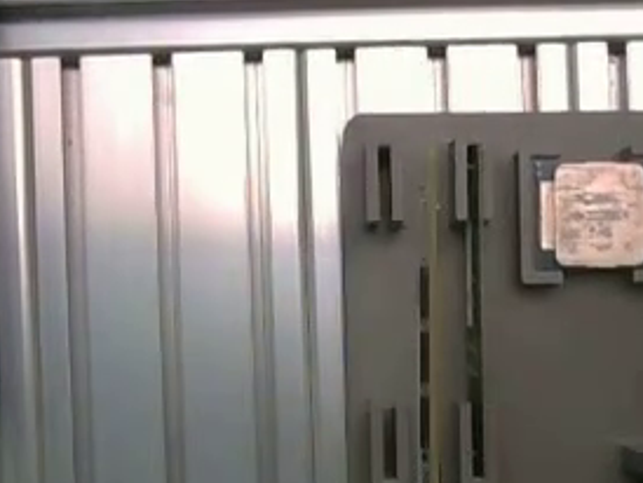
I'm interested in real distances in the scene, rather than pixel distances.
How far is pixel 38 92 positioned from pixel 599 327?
0.859ft

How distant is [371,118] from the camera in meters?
0.404

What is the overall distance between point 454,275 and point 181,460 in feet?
0.464

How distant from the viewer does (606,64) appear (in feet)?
1.348

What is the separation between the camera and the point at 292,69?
0.414 m

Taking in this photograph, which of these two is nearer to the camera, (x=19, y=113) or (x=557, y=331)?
(x=557, y=331)

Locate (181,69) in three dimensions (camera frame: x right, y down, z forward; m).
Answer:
(-0.060, -0.074, 0.415)

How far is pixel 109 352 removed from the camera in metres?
0.401

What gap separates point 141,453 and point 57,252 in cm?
9.4

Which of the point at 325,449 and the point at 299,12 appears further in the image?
the point at 299,12

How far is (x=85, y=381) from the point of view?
0.400 meters

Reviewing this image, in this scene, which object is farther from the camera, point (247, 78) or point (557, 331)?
point (247, 78)

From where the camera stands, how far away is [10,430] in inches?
15.71

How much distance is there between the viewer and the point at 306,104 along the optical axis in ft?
1.351

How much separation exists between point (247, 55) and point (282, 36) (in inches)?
0.69

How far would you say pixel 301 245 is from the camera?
1.326 ft

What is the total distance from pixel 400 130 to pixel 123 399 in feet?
0.545

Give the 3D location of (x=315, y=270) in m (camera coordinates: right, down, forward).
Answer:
(-0.002, 0.013, 0.402)

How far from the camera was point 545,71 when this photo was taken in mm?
410

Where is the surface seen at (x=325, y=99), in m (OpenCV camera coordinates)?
(0.002, -0.061, 0.412)

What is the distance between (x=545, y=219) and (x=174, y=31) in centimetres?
18.0
